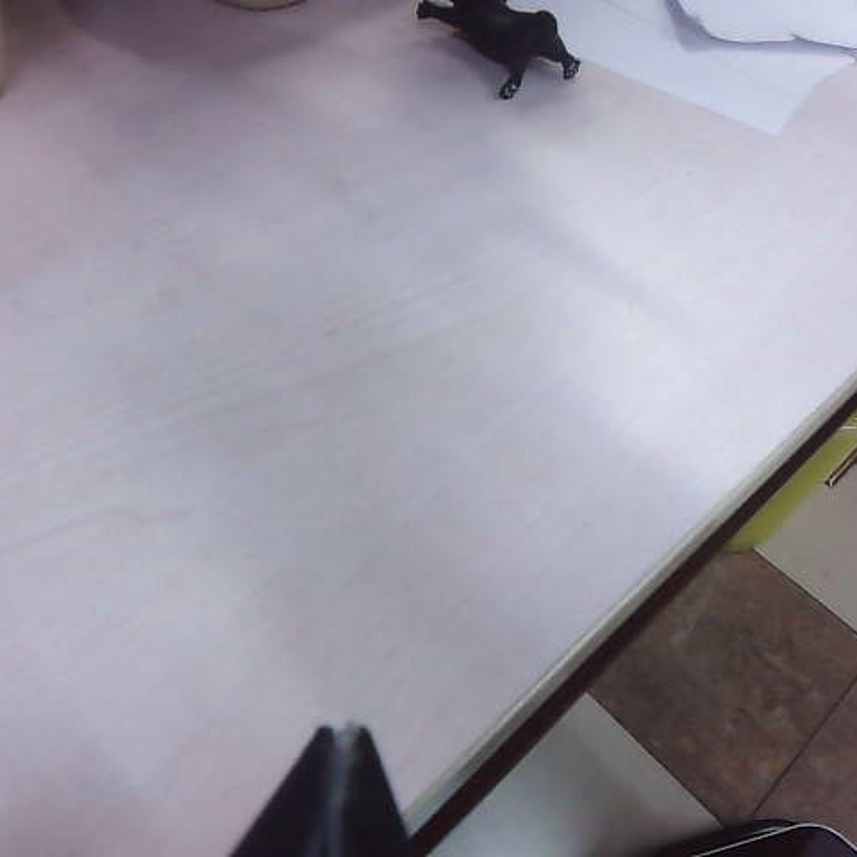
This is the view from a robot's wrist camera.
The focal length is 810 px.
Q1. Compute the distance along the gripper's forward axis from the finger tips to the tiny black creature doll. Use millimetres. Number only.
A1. 265

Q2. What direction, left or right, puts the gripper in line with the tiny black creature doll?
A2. right

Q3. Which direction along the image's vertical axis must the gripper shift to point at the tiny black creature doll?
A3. up

